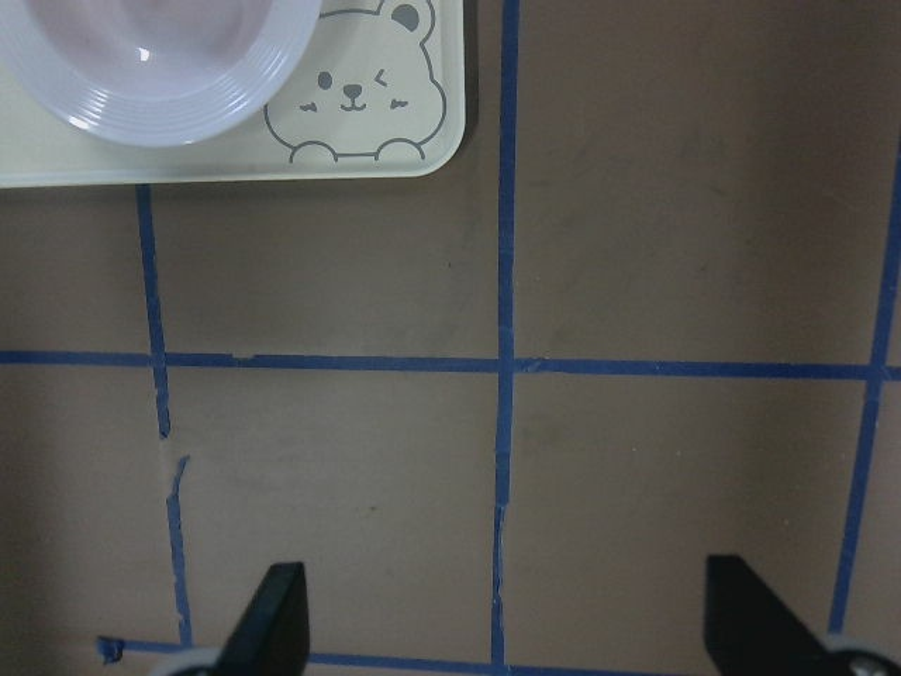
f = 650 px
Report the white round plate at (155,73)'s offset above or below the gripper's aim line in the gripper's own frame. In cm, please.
Up: 20.3 cm.

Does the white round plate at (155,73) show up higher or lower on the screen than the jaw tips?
Higher.

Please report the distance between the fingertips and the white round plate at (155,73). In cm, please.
39.8 cm.

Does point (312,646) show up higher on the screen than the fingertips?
No.

